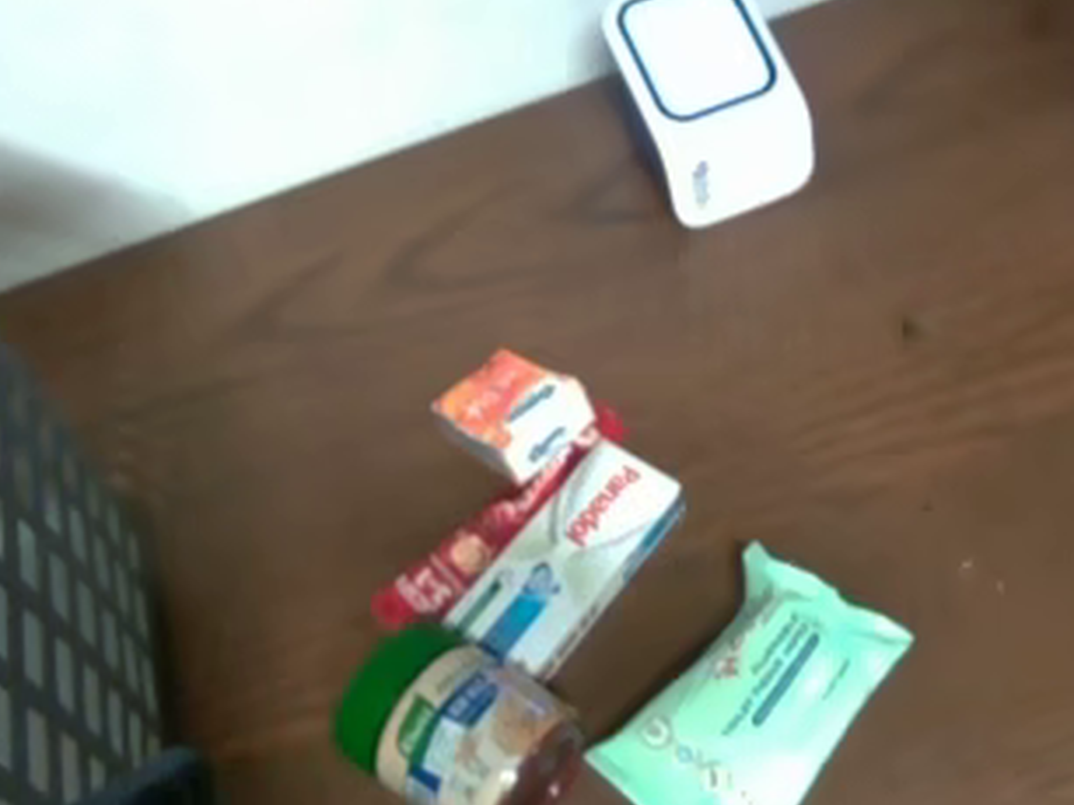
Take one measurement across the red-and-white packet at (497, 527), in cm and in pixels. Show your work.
True span ≈ 15.5 cm
Edges: (381, 627), (621, 422)
Span in pixels = √((621 - 381)² + (627 - 422)²) = 316 px
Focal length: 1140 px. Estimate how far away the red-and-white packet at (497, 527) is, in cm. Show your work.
Distance from the camera = focal length × true span / span in pixels = 1140 × 15.5 / 316 = 55.9 cm
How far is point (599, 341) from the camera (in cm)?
63.1
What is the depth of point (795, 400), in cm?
59.8
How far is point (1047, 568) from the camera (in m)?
0.534
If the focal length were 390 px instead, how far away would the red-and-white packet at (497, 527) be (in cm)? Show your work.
Distance from the camera = focal length × true span / span in pixels = 390 × 15.5 / 316 = 19.1 cm
